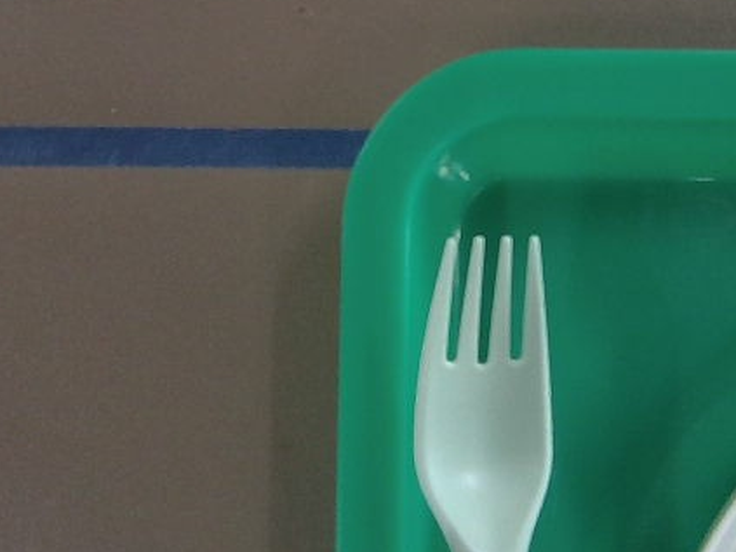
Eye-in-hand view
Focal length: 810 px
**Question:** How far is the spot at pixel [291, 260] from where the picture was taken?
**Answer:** Around 202 mm.

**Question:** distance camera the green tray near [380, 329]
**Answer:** I'd say 167 mm.

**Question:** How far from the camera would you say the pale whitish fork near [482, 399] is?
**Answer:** Looks like 159 mm.

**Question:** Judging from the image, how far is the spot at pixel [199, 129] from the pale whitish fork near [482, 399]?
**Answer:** Somewhere around 99 mm.

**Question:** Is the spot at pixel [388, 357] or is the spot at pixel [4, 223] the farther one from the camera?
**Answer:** The spot at pixel [4, 223] sits farther back.

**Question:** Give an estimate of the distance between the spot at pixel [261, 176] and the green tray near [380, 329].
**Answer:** Just about 57 mm.

